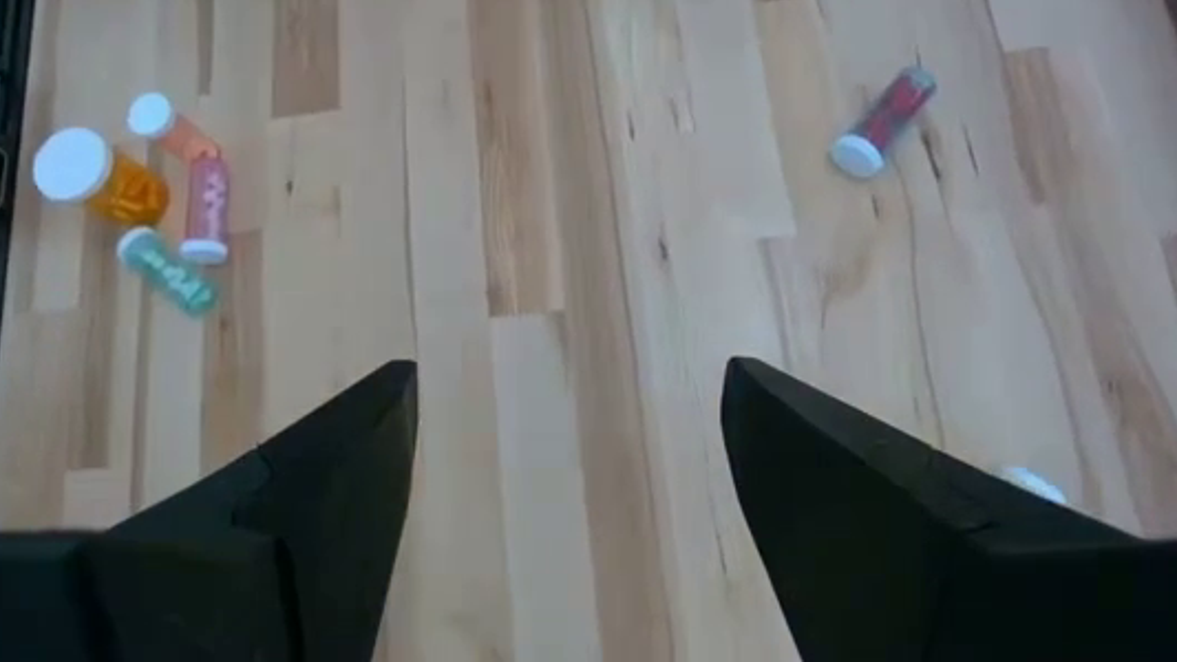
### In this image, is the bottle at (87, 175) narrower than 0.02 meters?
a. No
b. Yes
a

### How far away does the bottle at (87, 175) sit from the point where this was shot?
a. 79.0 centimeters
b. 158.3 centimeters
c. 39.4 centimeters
c

